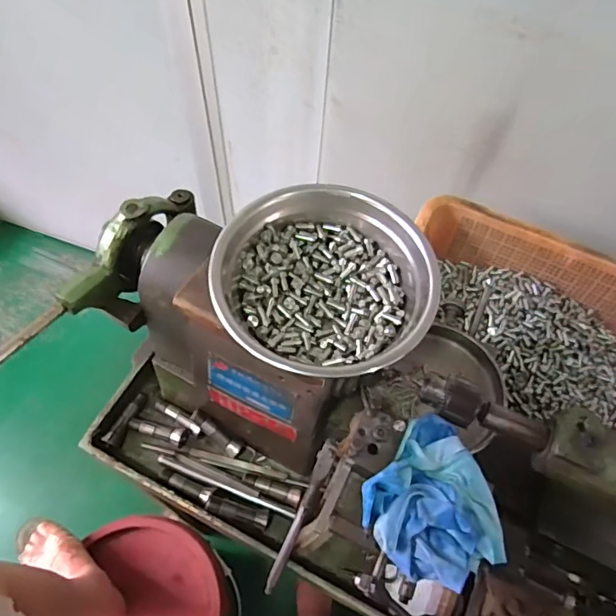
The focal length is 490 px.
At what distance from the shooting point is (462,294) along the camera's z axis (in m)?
0.711

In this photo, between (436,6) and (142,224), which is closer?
(142,224)

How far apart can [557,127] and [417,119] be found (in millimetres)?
196

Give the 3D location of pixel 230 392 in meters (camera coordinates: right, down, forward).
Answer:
(-0.082, 0.090, 0.516)

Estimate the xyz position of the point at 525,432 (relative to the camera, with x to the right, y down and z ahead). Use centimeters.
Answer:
(19.0, 10.9, 42.4)

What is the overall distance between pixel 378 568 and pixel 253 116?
758 millimetres

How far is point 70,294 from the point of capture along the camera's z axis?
460mm

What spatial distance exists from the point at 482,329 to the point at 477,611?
13.28 inches

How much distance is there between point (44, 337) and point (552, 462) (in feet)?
4.820

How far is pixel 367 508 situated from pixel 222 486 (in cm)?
27.2

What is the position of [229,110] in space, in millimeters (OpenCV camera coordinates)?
(-143, -361, 890)

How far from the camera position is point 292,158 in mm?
915

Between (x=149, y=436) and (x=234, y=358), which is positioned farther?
(x=149, y=436)

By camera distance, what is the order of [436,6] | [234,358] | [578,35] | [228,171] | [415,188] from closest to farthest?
1. [234,358]
2. [578,35]
3. [436,6]
4. [415,188]
5. [228,171]

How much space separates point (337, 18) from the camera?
0.660 m

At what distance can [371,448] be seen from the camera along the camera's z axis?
0.402 metres

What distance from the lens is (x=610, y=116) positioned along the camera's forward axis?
59.1cm

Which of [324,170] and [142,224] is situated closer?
[142,224]

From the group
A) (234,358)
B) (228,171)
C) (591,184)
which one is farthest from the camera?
(228,171)

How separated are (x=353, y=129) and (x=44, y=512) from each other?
128.5 cm

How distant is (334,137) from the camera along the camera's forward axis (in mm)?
824

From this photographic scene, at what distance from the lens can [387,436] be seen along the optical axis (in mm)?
404

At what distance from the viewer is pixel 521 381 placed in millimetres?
644
